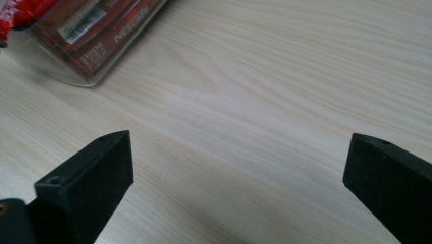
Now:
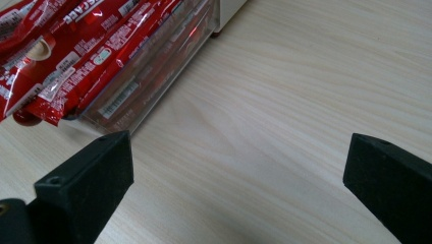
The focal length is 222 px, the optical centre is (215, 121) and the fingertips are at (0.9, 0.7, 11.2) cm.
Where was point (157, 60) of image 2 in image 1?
out of view
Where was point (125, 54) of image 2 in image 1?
out of view
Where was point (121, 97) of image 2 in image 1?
[86, 22]
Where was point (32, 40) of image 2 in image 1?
out of view
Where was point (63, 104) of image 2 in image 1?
[13, 14]
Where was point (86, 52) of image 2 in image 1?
out of view
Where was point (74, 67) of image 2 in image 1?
out of view
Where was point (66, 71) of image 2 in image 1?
out of view
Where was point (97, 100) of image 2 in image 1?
[54, 11]
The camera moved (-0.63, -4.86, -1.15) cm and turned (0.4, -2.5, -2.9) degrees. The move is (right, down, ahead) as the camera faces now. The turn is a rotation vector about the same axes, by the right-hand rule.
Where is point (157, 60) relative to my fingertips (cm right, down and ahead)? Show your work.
Same point in image 1: out of view, so can't triangulate
Depth by eye ≈ 16.5 cm
Right of the camera = (x - centre x) * depth / focal length = (157 - 215) * 16.5 / 222 = -4.3 cm
Down from the camera = (y - centre y) * depth / focal length = (60 - 121) * 16.5 / 222 = -4.5 cm
From the fingertips = (right, down, depth) - fingertips = (-4.3, -4.5, 16.5) - (0.9, 0.7, 11.2) = (-5.2, -5.2, 5.3) cm
Between the fingers? no
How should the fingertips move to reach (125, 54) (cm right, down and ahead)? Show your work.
Same point in image 1: out of view, so can't triangulate
Depth by eye ≈ 14.1 cm
Right of the camera = (x - centre x) * depth / focal length = (125 - 215) * 14.1 / 222 = -5.7 cm
Down from the camera = (y - centre y) * depth / focal length = (54 - 121) * 14.1 / 222 = -4.3 cm
From the fingertips = (right, down, depth) - fingertips = (-5.7, -4.3, 14.1) - (0.9, 0.7, 11.2) = (-6.6, -5.0, 2.9) cm
Between the fingers? no
